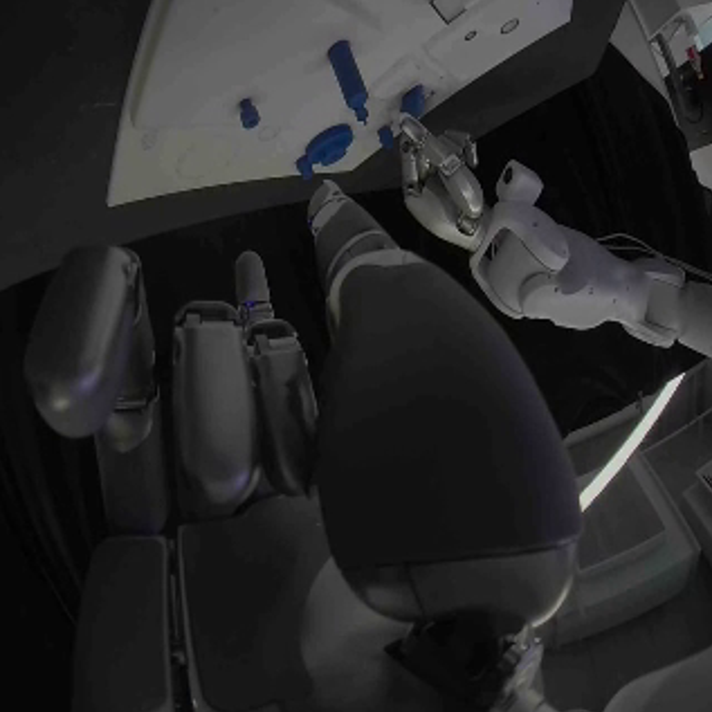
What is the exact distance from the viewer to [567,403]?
1173 millimetres

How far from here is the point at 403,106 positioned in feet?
0.975

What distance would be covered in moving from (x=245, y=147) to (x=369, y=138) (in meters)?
0.202

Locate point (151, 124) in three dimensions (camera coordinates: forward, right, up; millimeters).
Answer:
(133, -122, 109)

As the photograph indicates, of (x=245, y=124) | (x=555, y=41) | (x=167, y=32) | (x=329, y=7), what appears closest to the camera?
(x=167, y=32)

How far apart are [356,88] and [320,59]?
0.120 feet

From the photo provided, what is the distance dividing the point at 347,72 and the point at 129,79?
0.447 ft

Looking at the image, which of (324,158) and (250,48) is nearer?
(250,48)

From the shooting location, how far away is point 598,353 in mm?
1082

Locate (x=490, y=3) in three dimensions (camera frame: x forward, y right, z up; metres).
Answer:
(0.168, 0.120, 0.228)

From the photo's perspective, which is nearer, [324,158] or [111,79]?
[111,79]

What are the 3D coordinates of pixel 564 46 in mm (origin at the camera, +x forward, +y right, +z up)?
(289, 322, 348)

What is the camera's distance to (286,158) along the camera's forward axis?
32.0 cm

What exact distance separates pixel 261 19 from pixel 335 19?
0.050 metres

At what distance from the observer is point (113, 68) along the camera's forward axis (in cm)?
9.8

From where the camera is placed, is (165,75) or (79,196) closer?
(165,75)

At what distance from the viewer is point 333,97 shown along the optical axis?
0.233m

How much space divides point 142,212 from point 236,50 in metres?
0.205

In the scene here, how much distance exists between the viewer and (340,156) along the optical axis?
13.32 inches

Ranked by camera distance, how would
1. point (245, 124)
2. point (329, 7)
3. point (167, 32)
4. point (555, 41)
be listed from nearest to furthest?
point (167, 32) < point (329, 7) < point (245, 124) < point (555, 41)

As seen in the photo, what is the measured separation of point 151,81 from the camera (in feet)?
0.347

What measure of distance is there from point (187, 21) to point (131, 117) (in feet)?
0.216

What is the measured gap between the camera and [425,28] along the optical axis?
18.3 centimetres
